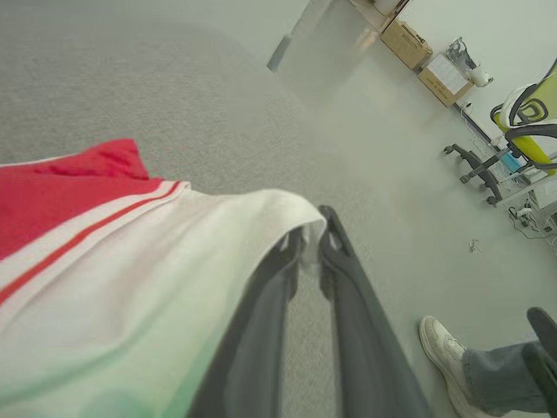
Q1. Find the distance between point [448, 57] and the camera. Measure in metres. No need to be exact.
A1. About 2.69 m.

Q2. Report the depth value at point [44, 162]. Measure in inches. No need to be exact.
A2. About 7 in.

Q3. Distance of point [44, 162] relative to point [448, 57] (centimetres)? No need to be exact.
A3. Just about 349 cm.

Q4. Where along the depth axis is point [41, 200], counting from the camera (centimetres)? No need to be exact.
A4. Point [41, 200] sits about 17 cm away.

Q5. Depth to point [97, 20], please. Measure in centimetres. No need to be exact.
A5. Its depth is about 29 cm.

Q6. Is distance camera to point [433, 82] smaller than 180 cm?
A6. no

